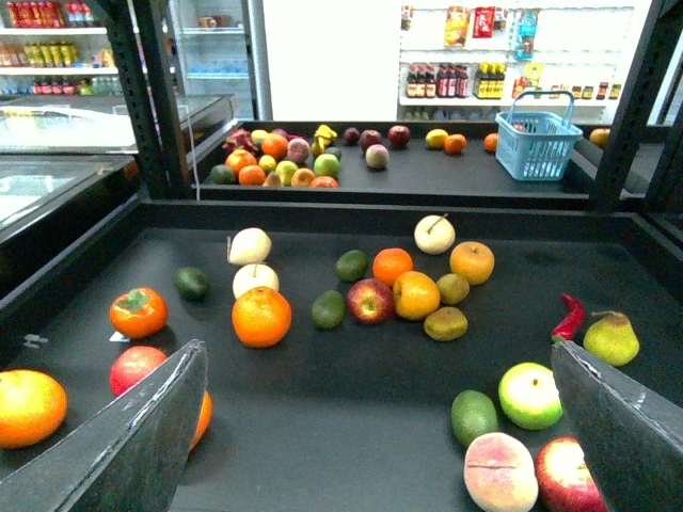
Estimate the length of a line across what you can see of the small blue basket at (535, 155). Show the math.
Real size: about 25.4 cm
Edge pixels: (498, 135), (582, 135)
Size in the image = 582 - 498 = 84 px
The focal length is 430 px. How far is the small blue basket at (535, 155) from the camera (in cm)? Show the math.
Distance = focal length * real size / size in the image = 430 * 25.4 / 84 = 130.0 cm
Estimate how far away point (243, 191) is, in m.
1.115
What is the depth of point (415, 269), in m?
0.906
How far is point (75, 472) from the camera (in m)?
0.061
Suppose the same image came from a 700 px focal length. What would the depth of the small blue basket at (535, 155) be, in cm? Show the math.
Distance = focal length * real size / size in the image = 700 * 25.4 / 84 = 211.7 cm
